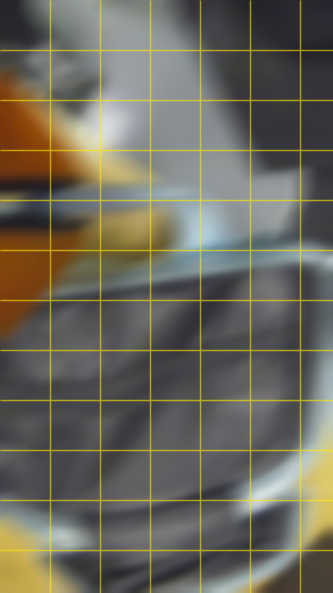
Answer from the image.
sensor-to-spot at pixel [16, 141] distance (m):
0.090
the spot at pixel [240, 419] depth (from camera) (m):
0.264
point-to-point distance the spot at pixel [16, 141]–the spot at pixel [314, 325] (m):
0.227
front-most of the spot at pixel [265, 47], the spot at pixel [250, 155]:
spot at pixel [265, 47]
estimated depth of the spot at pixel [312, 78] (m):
0.521
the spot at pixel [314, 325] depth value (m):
0.224
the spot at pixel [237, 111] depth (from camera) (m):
0.793
